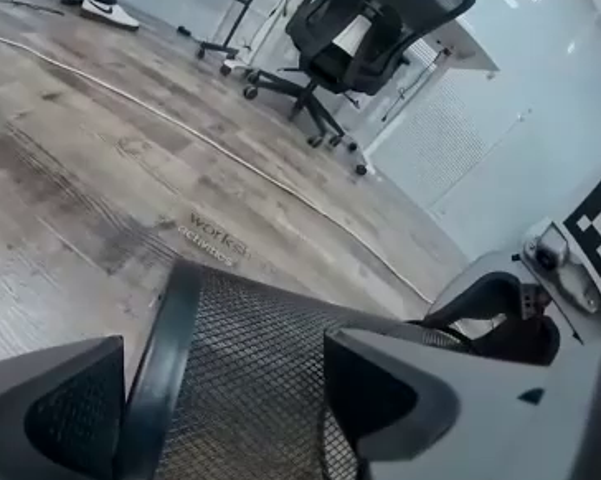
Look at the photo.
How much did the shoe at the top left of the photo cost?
I can't tell the shoe's price from the photo.
If I drew a straight line from the office chair located at x=382, y=5 to the surface at x=415, y=268, how long would it be (cm)? Number only.
101.4
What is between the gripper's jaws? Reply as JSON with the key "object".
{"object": "mesh container"}
Estimate the camera's range to the surface at x=329, y=256. [cm] Number only.
61.0
Judge whether the surface at x=245, y=233 lies more than 60 centimetres away from the camera. Reply YES or NO.
NO
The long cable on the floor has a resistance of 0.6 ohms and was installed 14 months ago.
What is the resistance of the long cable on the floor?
The cable's resistance is 0.6 ohms.
Of the surface at x=101, y=103 and the office chair located at x=382, y=5, which has the smaller depth?
surface at x=101, y=103
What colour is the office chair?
The office chair is black.
